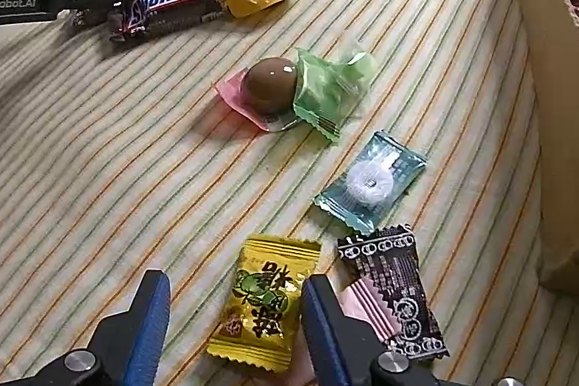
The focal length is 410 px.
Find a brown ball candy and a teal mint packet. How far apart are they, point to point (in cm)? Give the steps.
Brown ball candy: pixel (271, 83), depth ≈ 17.0 cm
Teal mint packet: pixel (372, 178), depth ≈ 14.7 cm
Offset in the image plane ≈ 5.4 cm
Depth offset = 17.0 - 14.7 = 2.3 cm
Straight-line distance = sqrt(offset in the image plane^2 + depth offset^2) = sqrt(5.4^2 + 2.3^2) = 5.9 cm
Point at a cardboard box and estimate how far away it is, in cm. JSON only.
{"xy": [554, 132], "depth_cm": 12.4}
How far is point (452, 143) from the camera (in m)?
0.153
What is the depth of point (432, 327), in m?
0.112
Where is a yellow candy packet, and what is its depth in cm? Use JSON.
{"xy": [262, 303], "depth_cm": 12.3}
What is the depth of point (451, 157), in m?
0.150
